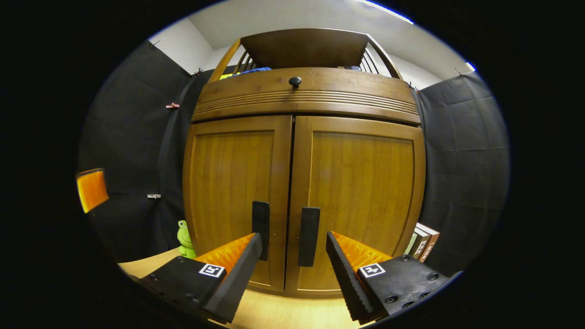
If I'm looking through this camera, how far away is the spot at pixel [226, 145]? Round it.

Depth: 0.29 m.

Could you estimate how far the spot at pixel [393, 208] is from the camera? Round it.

Its depth is about 0.23 m.

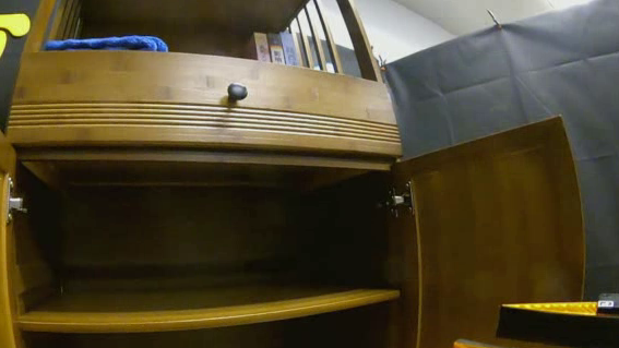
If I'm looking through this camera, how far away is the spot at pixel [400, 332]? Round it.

Depth: 0.51 m.

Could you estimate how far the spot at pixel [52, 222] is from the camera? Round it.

Its depth is about 0.49 m.

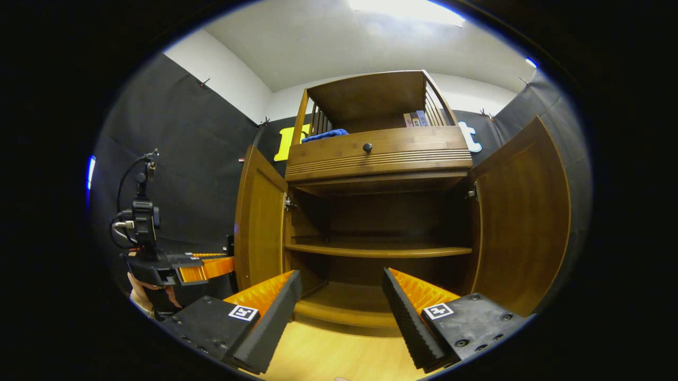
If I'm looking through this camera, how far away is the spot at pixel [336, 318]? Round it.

Depth: 0.26 m.

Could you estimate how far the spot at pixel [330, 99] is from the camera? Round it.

Its depth is about 0.52 m.

